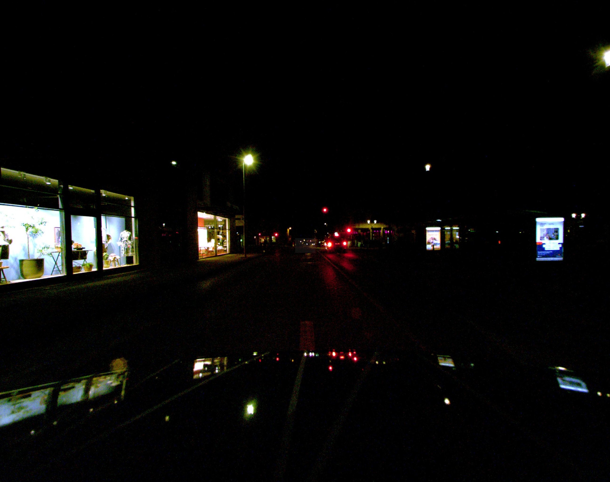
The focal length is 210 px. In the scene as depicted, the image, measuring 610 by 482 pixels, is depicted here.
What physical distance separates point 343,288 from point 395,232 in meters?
33.8

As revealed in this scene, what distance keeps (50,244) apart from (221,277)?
581 centimetres

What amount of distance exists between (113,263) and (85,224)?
1869mm

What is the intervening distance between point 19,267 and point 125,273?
3.24 m

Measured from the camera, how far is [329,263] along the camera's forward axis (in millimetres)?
13957

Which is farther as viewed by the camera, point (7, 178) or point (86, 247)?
point (86, 247)

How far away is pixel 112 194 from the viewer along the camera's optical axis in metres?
8.98

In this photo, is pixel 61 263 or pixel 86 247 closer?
pixel 61 263

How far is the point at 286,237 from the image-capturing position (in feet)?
205

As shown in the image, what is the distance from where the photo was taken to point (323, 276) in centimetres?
950

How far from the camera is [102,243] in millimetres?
8997

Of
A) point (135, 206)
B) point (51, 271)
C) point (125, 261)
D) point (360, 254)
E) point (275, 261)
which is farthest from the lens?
point (360, 254)

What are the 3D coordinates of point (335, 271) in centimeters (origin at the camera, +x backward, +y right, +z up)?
(-1066, 144, -139)

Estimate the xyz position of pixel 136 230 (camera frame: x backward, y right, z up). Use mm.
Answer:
(-10168, -8066, 605)

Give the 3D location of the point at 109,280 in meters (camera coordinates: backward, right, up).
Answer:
(-8.50, -7.82, -1.45)

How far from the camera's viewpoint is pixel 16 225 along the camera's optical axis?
22.0 ft

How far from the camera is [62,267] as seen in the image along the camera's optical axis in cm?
788

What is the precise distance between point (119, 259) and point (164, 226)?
15.0ft

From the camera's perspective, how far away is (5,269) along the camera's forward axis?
6475 mm

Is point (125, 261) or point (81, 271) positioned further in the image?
point (125, 261)

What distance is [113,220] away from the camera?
391 inches

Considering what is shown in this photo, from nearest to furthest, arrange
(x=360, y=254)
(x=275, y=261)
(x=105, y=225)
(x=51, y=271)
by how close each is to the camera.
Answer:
1. (x=51, y=271)
2. (x=105, y=225)
3. (x=275, y=261)
4. (x=360, y=254)

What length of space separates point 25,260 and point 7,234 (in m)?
0.94
